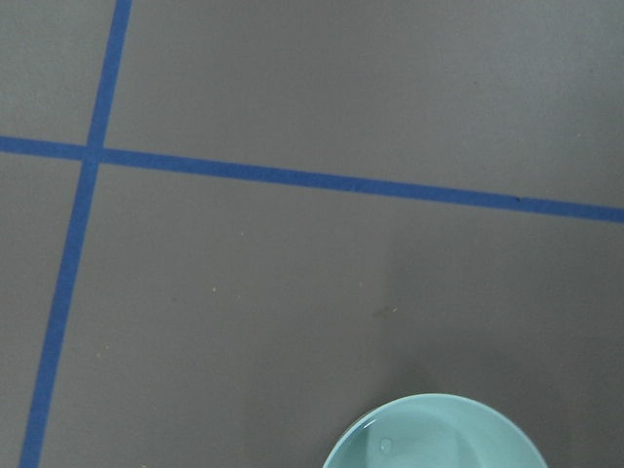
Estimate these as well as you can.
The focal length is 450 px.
the surface at x=153, y=124 distance to camera - 26.6 cm
the surface at x=473, y=152 depth value - 27.9 cm
the surface at x=620, y=164 depth value - 28.6 cm
the surface at x=277, y=137 camera range - 27.0 cm
the surface at x=532, y=169 depth value - 28.1 cm
the surface at x=604, y=102 depth estimate - 29.4 cm
the surface at x=67, y=116 observed depth - 26.2 cm
